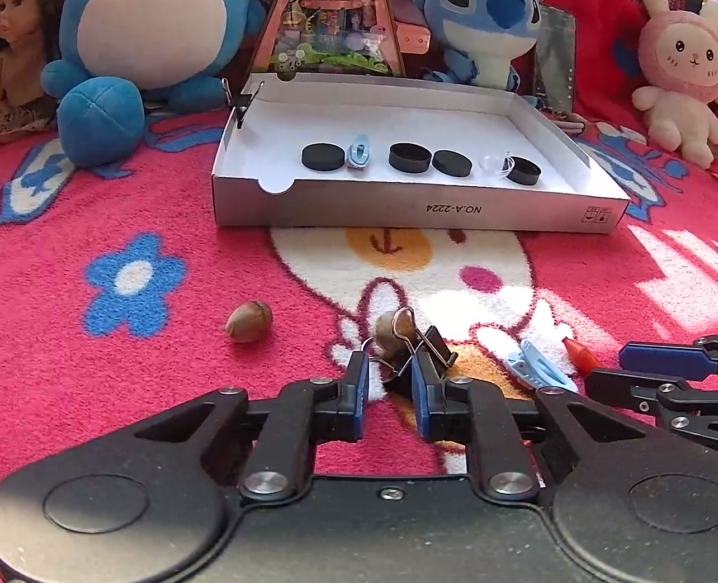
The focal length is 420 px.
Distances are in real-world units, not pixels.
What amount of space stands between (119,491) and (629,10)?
75.2 cm

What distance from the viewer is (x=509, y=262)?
0.825 feet

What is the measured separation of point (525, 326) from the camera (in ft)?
0.704

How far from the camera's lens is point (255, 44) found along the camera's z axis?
36.6cm

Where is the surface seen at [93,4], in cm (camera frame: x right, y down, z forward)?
(-24.4, -24.5, 24.6)

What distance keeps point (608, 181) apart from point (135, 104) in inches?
15.60

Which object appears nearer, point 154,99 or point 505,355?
point 505,355

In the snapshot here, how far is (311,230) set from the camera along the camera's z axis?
25.2 cm

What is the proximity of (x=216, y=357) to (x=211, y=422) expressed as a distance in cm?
10.5

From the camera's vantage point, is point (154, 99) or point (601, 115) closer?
point (154, 99)

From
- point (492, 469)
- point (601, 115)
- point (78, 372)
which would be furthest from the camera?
point (601, 115)

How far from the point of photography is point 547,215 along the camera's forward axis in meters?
0.268

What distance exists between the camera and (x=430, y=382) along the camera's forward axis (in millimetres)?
116

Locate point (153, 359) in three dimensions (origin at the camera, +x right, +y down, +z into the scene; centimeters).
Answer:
(-9.6, 3.3, 17.6)

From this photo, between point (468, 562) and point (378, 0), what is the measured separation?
0.442 meters

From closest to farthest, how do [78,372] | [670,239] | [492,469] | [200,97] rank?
[492,469] → [78,372] → [670,239] → [200,97]

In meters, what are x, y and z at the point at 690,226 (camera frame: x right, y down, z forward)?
(0.337, -0.061, 0.323)

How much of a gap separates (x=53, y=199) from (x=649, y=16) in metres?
0.823

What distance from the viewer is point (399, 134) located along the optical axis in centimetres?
36.2

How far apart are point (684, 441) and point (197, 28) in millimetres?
427

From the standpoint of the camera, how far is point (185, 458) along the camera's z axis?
6.7 cm

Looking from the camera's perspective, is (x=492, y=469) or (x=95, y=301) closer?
(x=492, y=469)

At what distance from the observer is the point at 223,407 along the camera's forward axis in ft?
0.298
